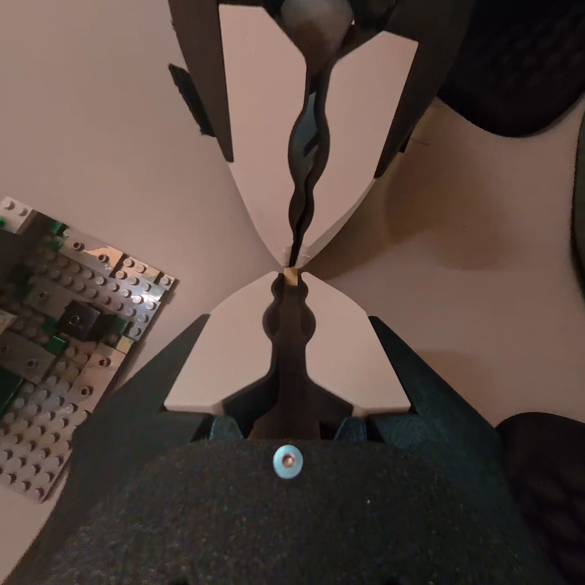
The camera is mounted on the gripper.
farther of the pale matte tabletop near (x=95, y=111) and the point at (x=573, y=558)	the pale matte tabletop near (x=95, y=111)
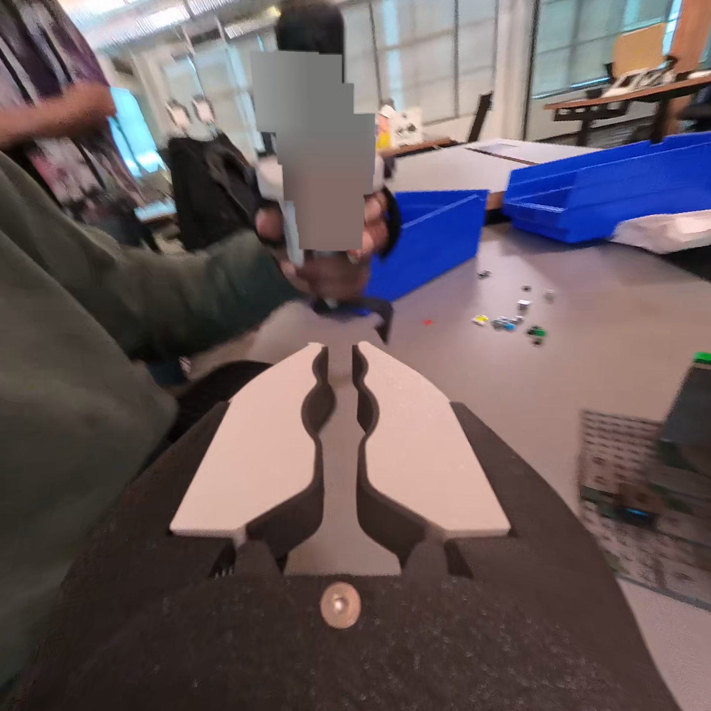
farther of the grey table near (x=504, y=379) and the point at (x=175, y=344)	the point at (x=175, y=344)
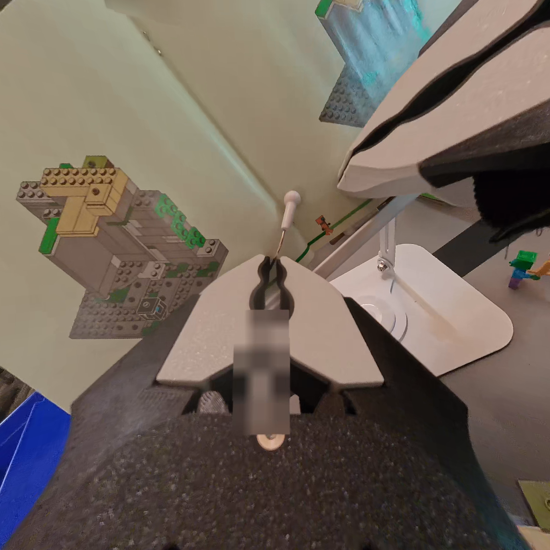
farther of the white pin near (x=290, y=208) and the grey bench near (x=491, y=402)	the grey bench
